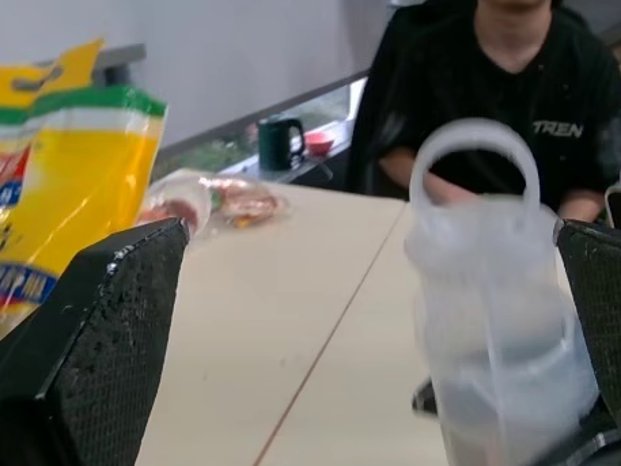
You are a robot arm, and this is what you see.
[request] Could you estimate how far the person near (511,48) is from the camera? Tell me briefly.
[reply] Roughly 920 millimetres.
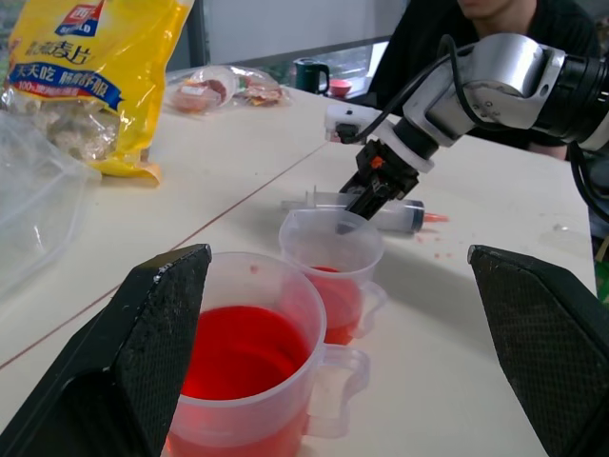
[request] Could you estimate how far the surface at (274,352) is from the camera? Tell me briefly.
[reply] Roughly 226 millimetres.
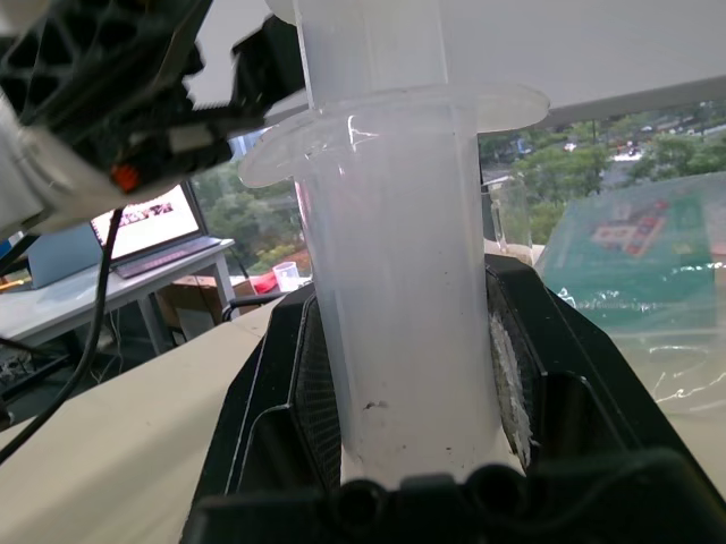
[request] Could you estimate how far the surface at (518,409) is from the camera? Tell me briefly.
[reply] Roughly 69 millimetres.
